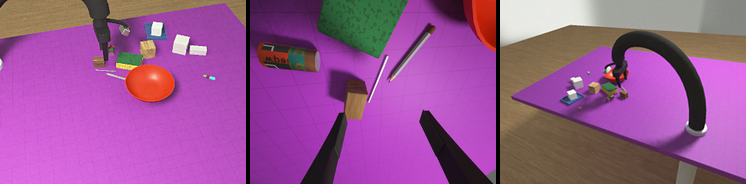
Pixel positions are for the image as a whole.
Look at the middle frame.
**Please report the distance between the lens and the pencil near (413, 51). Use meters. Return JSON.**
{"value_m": 0.148}

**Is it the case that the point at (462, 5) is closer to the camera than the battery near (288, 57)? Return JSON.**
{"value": false}

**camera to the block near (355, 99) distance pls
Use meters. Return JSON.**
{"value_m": 0.137}

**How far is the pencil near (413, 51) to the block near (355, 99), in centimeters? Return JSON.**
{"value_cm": 10.2}

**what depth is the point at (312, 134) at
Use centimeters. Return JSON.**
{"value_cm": 21.0}

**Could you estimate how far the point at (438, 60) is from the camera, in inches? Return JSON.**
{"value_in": 6.7}

